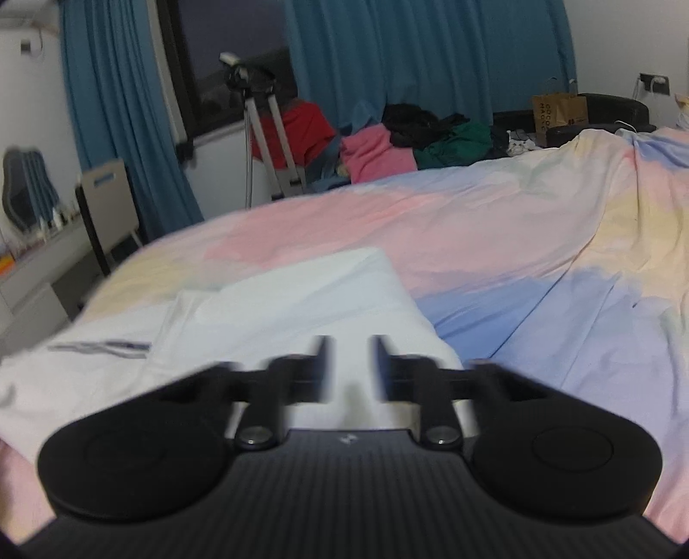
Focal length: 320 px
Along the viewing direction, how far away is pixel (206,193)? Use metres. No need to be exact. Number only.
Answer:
1.8
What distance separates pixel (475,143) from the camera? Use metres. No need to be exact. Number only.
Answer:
1.1
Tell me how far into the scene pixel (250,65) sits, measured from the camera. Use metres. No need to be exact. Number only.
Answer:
1.0
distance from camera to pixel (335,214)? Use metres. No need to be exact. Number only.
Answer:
0.6
